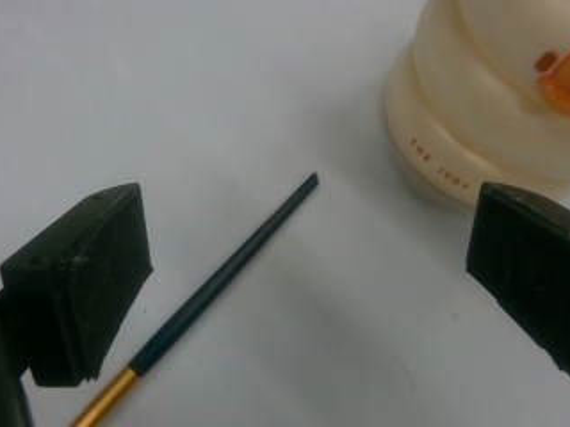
Estimate the camera's range to the spot at (276, 98). I need it in mm. Just the number. Answer: 194
The spot at (332, 182) — depth, in mm? Just the number. Answer: 180
Tell me the distance from the viewpoint to the spot at (529, 317). I need it in mm. Just the number. Answer: 82
Distance of the spot at (417, 258) from camera < 300 millimetres? (Y/N) Answer: Y.
Is the spot at (531, 25) or the spot at (75, 264) the nearer one? Answer: spot at (75, 264)
What is the distance between the camera and the spot at (423, 153), in mm? Just the number. Answer: 167
what is distance between the spot at (276, 98) and the spot at (417, 258)
I need it in mm. Just the number. Answer: 102
